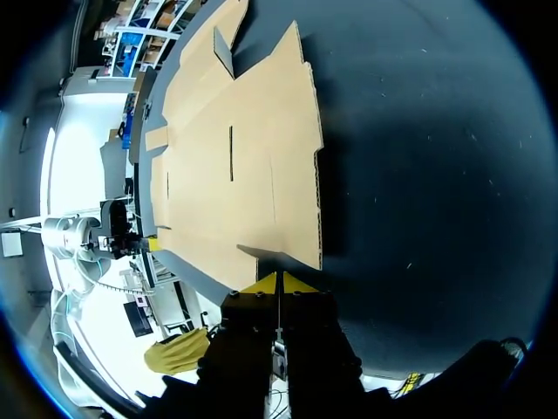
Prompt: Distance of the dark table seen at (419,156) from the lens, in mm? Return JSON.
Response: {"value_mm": 55}

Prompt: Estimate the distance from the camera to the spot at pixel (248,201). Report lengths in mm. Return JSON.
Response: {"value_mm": 123}

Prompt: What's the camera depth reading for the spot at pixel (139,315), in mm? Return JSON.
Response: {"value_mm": 1949}

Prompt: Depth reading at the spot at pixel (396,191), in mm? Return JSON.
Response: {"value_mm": 63}

